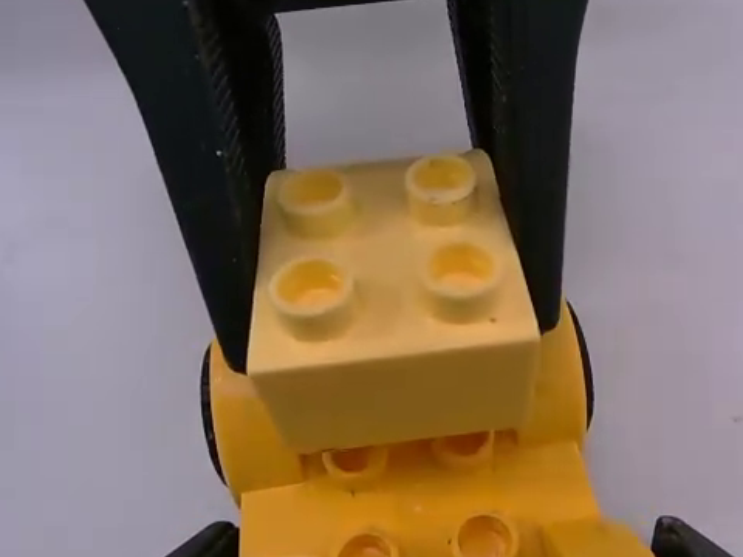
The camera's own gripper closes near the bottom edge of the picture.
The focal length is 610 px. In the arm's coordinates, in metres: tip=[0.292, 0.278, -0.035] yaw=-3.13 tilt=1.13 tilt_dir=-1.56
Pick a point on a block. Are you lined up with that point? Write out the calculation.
Block: pixel (392, 291)
Where the gripper would land if lowered straight down: (445, 556)
Gap right in the image ≈ -0.006 m
Gap up in the image ≈ 0.017 m
Image right, in the arm's axes = (cos(yaw), sin(yaw)) = (cos(-3.13), sin(-3.13)) = (-1.000, -0.012)
Image up, in the arm's axes = (-sin(yaw), cos(yaw)) = (0.012, -1.000)
Move = gap right × image right + gap up × image up = -0.006 × (-1.000, -0.012) + 0.017 × (0.012, -1.000) = (0.006, -0.017) m
Goal = tip + move = (0.292, 0.278) + (0.006, -0.017) = (0.298, 0.261) m
Distance to move = √(0.006² + (-0.017)²) = 0.018 m
Lined up (within 0.02 m)? 0.018 < 0.02, so yes
